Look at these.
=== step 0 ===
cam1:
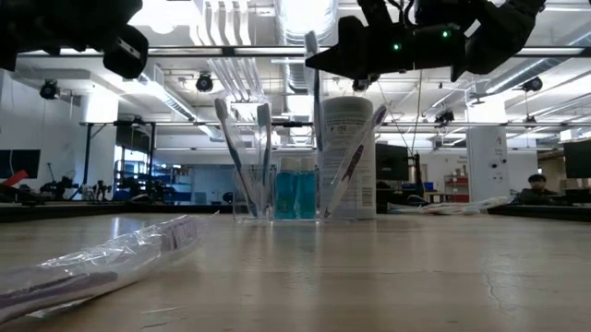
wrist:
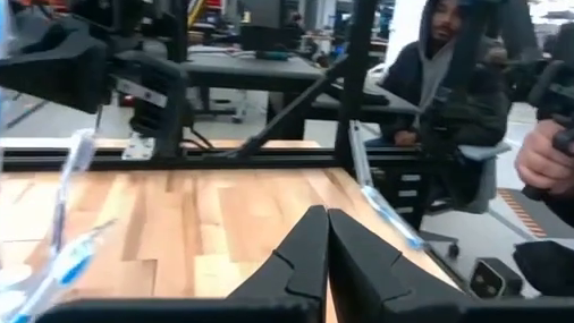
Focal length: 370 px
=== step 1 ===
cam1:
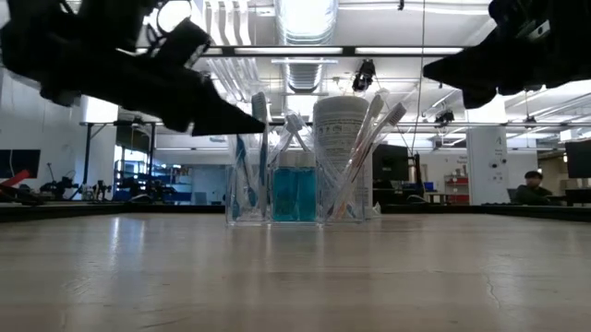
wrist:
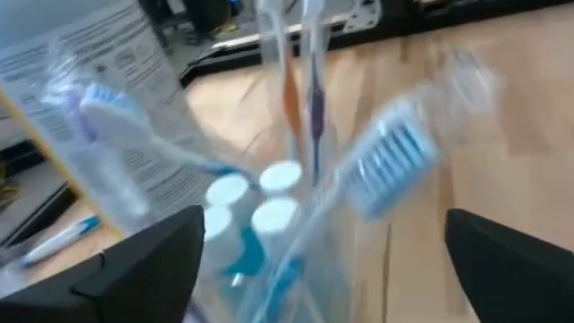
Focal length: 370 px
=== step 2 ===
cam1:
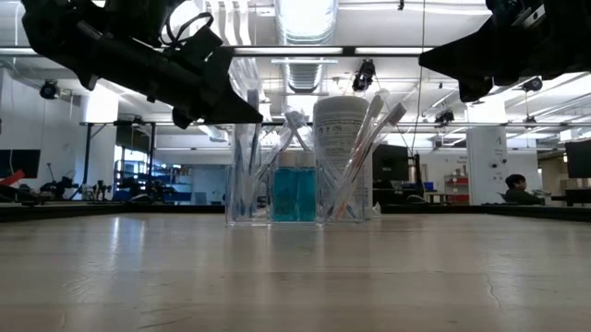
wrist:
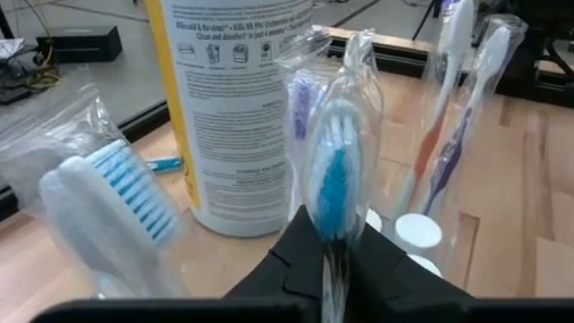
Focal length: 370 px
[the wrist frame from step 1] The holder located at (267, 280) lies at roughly 164 mm from the camera.
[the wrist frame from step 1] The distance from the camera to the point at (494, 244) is 84 mm.
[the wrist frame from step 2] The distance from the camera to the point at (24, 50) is 2747 mm.
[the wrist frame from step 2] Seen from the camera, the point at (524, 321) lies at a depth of 35 mm.
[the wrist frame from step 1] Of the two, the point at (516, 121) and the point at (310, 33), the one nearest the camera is the point at (310, 33).
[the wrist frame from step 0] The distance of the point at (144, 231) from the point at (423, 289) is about 500 mm.
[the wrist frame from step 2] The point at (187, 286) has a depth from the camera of 261 mm.
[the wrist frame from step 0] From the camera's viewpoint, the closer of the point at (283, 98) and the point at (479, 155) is the point at (283, 98).
